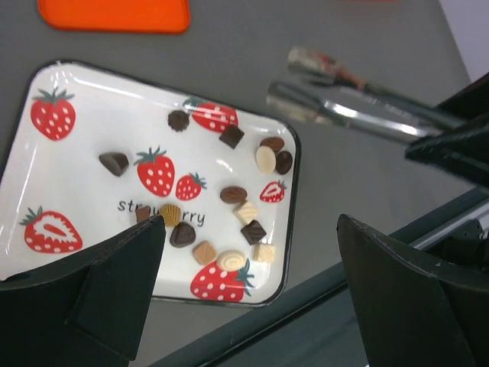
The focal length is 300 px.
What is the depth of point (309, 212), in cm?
45.1
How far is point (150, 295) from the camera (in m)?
0.13
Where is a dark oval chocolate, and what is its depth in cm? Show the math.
Pixel: (284, 157)
Edges: (284, 151), (284, 173)
Apparent size = 173 - 151 = 22 px
Actual size ≈ 3.3 cm
Depth = focal length · actual size / apparent size = 300 · 3.3 / 22 = 45.0 cm
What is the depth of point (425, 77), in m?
0.59
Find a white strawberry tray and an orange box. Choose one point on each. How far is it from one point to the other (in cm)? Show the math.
White strawberry tray: at (65, 204), depth ≈ 34.0 cm
Orange box: at (105, 15), depth ≈ 38.8 cm
Offset in the image plane ≈ 24.6 cm
Depth offset = 38.8 - 34.0 = 4.8 cm
Straight-line distance = √(offset in the image plane² + depth offset²) = √(24.6² + 4.8²) = 25.1 cm
